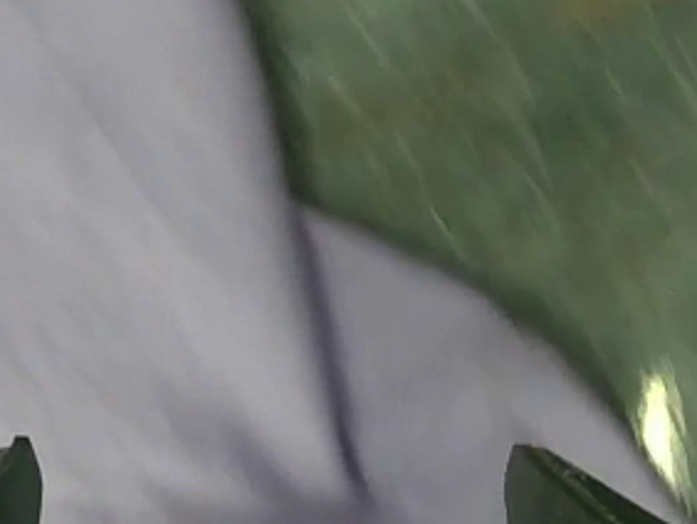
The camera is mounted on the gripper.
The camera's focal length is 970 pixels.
**Question:** How far does the camera sit from pixel x=678, y=176? Answer in centimetres. Roughly is fine.
**Answer:** 22 centimetres

**Question:** How far does the camera sit from pixel x=475, y=292? Answer in centimetres. Roughly is fine.
**Answer:** 22 centimetres

**Question:** How far does the camera sit from pixel x=213, y=109? Answer in centimetres. Roughly is fine.
**Answer:** 23 centimetres

**Question:** How far does the camera sit from pixel x=451, y=13? Answer in centimetres. Roughly is fine.
**Answer:** 22 centimetres

**Question:** How far does the camera sit from pixel x=156, y=448? Answer in centimetres. Roughly is fine.
**Answer:** 24 centimetres

